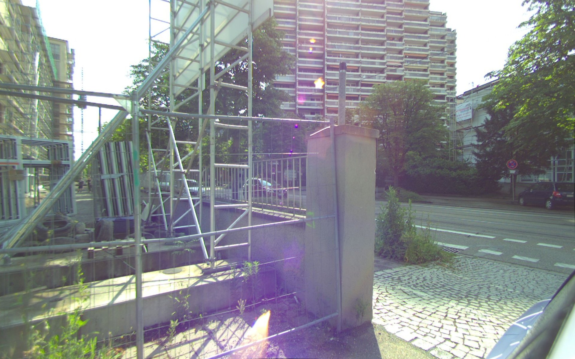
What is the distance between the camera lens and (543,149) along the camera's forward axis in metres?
19.6

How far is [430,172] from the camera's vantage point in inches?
1098

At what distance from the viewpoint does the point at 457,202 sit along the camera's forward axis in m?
20.0

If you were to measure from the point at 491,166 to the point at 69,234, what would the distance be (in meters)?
27.0

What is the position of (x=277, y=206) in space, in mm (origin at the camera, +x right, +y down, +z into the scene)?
(-82, 379, 3896)

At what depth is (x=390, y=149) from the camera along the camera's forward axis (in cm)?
2640

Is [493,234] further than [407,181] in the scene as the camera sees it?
No

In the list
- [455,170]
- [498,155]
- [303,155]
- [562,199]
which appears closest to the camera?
[303,155]

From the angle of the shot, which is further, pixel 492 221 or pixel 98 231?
pixel 492 221

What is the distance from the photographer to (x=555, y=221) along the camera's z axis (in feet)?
35.8

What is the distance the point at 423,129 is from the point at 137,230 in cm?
2188

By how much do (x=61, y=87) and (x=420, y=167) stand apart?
1226 inches

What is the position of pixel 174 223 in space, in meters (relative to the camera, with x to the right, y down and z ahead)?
(-2.82, 1.20, 7.71)

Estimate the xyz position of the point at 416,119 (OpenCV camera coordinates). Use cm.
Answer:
(1123, -463, 2521)

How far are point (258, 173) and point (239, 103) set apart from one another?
1.04m

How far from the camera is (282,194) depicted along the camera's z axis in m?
3.79

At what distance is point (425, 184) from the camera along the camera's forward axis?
92.8 ft

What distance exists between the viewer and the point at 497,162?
73.2 ft

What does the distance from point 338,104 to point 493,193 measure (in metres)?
26.4

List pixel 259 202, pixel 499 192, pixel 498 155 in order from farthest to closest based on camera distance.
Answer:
1. pixel 499 192
2. pixel 498 155
3. pixel 259 202

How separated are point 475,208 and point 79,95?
60.5 ft

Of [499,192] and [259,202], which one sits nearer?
[259,202]

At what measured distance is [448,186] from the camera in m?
26.6
